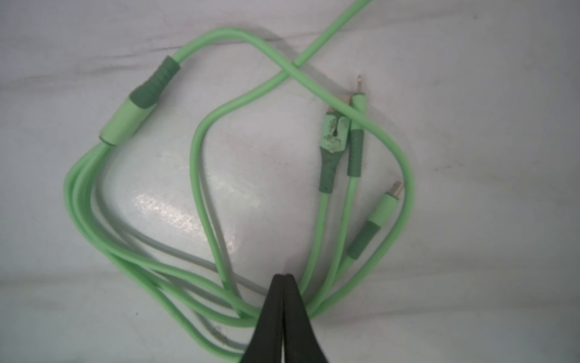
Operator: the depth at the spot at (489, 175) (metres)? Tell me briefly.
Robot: The spot at (489, 175) sits 0.093 m from the camera.
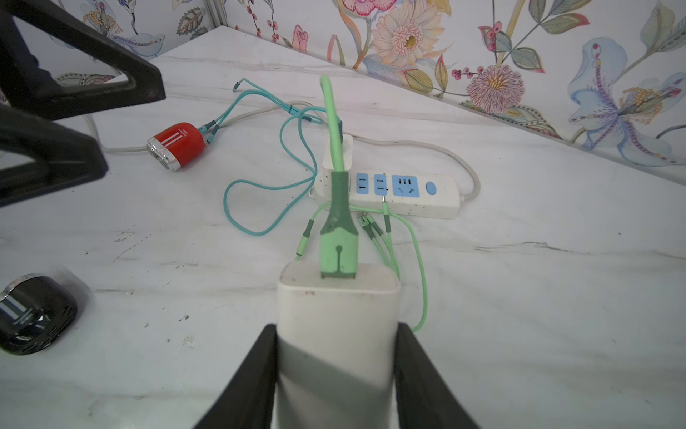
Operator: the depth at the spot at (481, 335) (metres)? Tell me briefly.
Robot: The spot at (481, 335) sits 0.250 m from the camera.
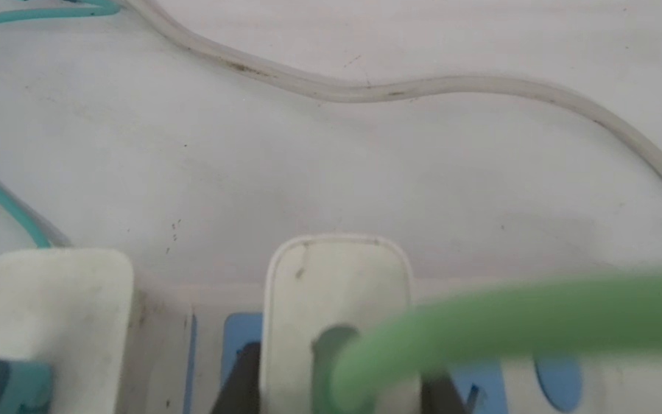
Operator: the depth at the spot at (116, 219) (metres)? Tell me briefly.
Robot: The spot at (116, 219) sits 0.193 m from the camera.
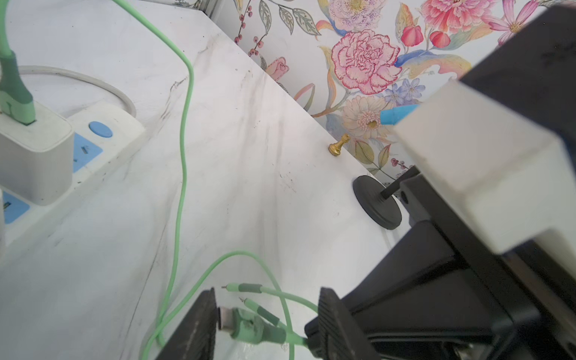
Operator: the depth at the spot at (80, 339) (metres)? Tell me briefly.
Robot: The spot at (80, 339) sits 0.156 m from the camera.
